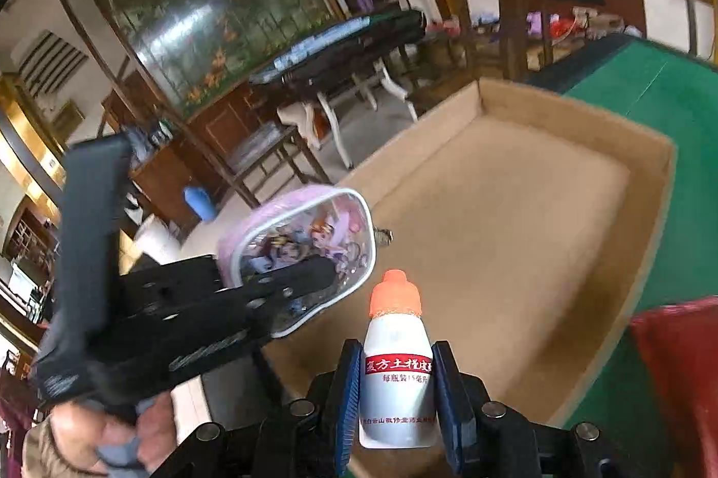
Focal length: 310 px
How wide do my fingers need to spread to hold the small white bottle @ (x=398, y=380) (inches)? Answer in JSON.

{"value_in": 0.9}

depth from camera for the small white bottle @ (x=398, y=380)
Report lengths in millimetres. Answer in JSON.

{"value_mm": 98}

